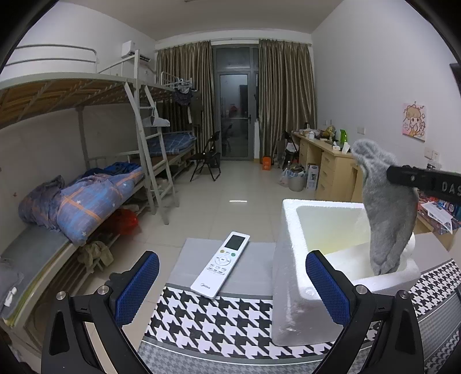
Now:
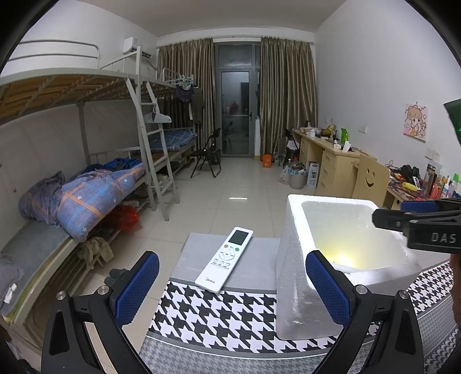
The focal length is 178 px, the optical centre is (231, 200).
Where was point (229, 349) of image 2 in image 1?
[224, 355]
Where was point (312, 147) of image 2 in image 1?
[311, 149]
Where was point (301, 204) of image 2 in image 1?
[295, 209]
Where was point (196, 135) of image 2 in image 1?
[196, 138]
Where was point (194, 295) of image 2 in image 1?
[189, 300]
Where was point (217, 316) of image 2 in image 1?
[213, 322]
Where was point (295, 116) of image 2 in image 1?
[294, 118]
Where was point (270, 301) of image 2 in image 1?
[266, 306]
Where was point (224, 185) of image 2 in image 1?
[223, 189]
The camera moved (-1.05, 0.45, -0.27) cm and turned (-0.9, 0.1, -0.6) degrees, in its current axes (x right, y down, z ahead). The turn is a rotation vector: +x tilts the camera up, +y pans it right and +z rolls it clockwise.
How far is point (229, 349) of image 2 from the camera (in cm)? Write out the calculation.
Same point in image 1: (224, 355)
Lens distortion: too large to triangulate
Depth by eye ~ 19.3 cm
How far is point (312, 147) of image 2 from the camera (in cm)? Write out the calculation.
Same point in image 1: (311, 149)
Lens distortion: too large to triangulate
Depth by eye ~ 224.6 cm
